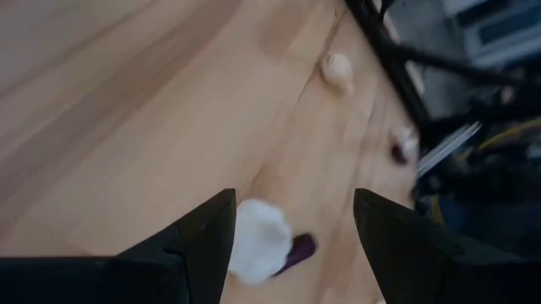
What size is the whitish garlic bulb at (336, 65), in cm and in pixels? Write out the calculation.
Real span ≈ 4.2 cm
Endpoints: (336, 53), (336, 86)
Span in the image = 86 - 53 = 33 px
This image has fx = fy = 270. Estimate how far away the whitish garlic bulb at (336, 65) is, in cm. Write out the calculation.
Distance = focal length · real span / span in the image = 270 · 4.2 / 33 = 34.4 cm
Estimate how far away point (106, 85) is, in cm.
18.0
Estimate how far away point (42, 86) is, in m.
0.155
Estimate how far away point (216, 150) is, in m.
0.231
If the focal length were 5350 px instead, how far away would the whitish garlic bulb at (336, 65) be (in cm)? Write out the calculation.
Distance = focal length · real span / span in the image = 5350 · 4.2 / 33 = 680.9 cm
